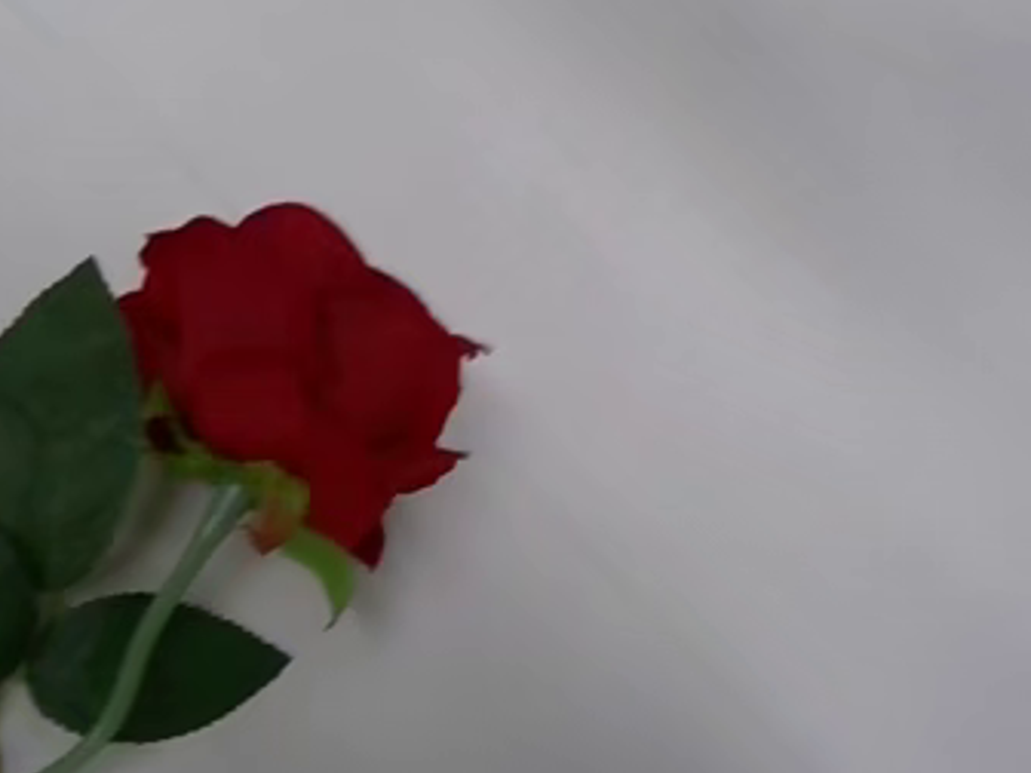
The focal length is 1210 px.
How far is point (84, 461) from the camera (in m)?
0.265
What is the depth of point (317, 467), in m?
0.253
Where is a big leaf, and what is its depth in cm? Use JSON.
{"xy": [53, 430], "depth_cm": 26.6}
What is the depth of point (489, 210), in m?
0.376
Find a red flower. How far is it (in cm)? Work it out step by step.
Position in the image: (286, 335)
Endpoints: (151, 237), (439, 477)
Size in pixels = sqrt((439 - 151)^2 + (477 - 237)^2) = 375 px
True size ≈ 8.7 cm
Distance from the camera = focal length * true size / size in pixels = 1210 * 8.7 / 375 = 28.1 cm
